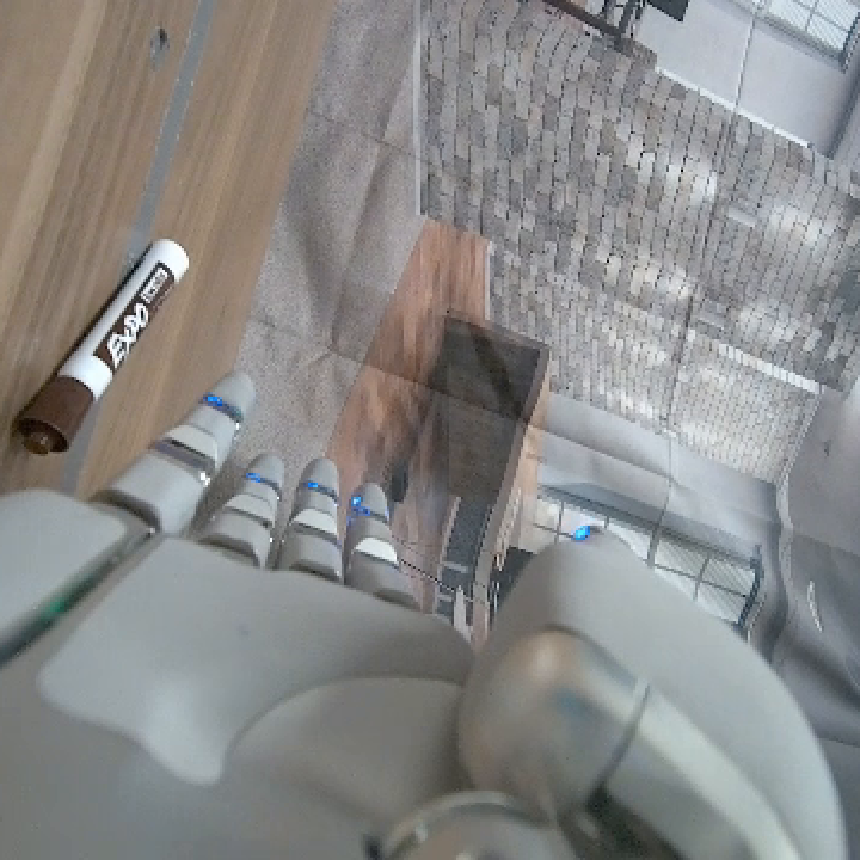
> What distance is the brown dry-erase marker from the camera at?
approximately 194 mm
